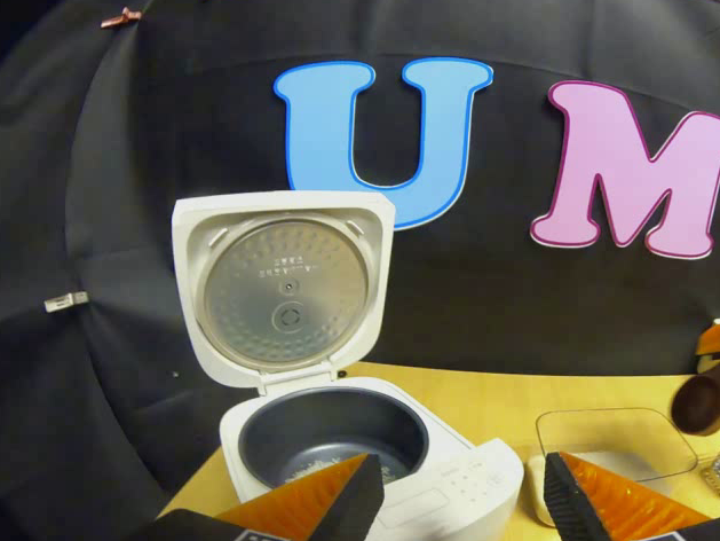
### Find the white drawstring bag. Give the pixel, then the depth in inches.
White drawstring bag not visible.

### Is a cooker in the frame?
Yes.

### Guess how far the spot at pixel (485, 432) is from the lens.
Around 20.8 inches.

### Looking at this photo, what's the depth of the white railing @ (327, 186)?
No white railing in view.

